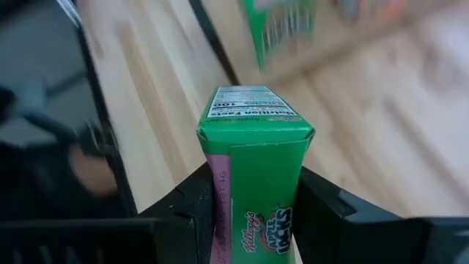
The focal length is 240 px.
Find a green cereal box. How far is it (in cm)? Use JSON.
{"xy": [281, 18], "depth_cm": 23.9}
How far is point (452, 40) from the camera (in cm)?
32.9
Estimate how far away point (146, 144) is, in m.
0.394
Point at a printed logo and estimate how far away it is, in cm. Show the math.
Location: (274, 228)
Opposite edges: (242, 231), (291, 231)
Apparent size = 291 - 242 = 49 px
Real size: about 1.8 cm
Distance from the camera = focal length * real size / apparent size = 240 * 1.8 / 49 = 8.8 cm
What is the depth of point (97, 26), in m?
0.494
